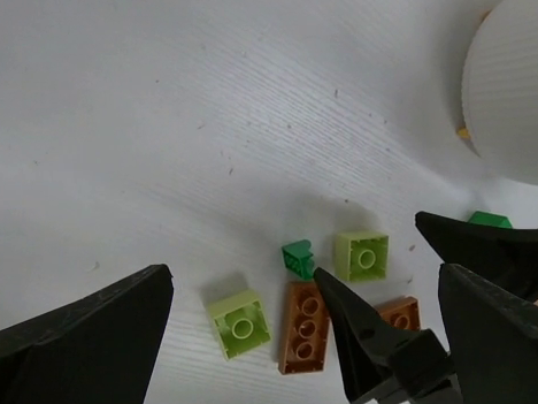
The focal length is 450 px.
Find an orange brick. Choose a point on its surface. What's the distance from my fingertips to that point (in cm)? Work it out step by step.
Where the fingertips would meet: pixel (301, 274), depth ≈ 14.9 cm
Orange brick: pixel (305, 334), depth ≈ 31.0 cm
Forward = object depth - fingertip depth = 31.0 - 14.9 = 16.1 cm
Right of the fingertips ≈ -0.4 cm
Down from the fingertips ≈ 5.9 cm
Distance = sqrt(forward^2 + right^2 + down^2) = sqrt(16.1^2 + (-0.4)^2 + 5.9^2) = 17.2 cm
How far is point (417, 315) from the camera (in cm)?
34.7
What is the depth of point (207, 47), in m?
0.259
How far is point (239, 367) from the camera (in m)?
0.303
